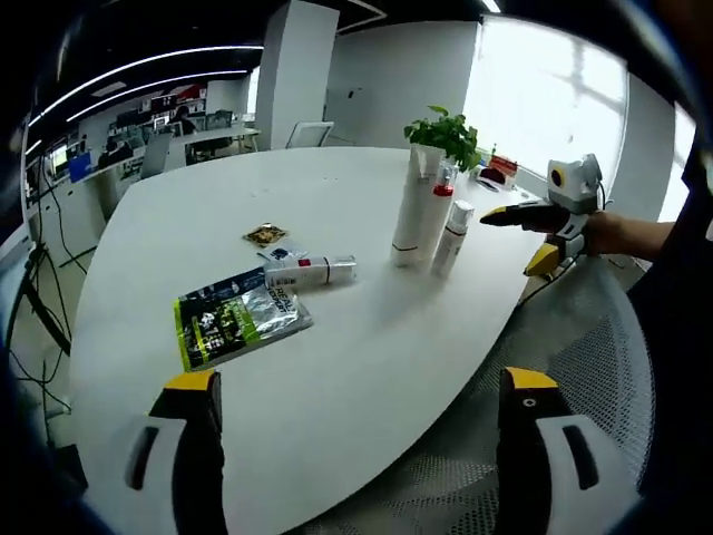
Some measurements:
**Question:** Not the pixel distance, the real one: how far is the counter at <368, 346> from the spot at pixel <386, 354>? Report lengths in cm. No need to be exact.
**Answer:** 2 centimeters.

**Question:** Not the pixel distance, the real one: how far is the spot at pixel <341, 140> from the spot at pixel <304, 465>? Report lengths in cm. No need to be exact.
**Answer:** 378 centimeters.

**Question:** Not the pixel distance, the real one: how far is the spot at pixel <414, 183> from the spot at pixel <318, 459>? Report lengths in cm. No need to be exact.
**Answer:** 32 centimeters.

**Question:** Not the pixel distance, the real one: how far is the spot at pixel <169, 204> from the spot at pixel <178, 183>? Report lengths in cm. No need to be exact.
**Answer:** 21 centimeters.

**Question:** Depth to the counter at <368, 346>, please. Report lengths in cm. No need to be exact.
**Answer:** 25 centimeters.

